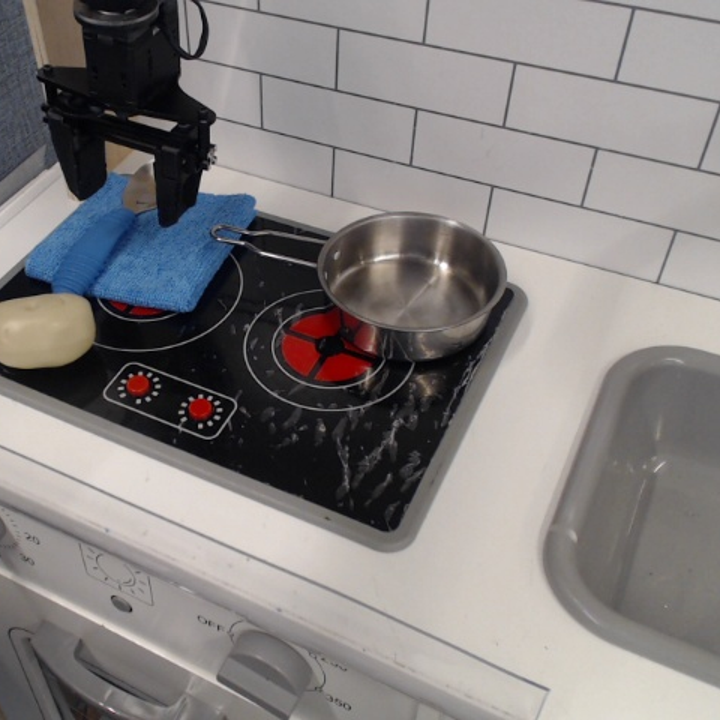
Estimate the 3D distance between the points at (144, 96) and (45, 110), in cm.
6.6
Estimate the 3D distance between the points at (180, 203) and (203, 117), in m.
0.05
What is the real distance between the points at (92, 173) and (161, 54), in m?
0.09
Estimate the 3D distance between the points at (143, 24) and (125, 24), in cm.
0.9
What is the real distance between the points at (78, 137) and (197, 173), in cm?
6.6
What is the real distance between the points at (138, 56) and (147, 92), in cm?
2.2
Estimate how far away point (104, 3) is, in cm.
41.9
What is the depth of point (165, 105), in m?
0.45
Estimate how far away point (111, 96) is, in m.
0.45
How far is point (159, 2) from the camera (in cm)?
43.9
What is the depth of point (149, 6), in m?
0.43
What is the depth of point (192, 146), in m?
0.46
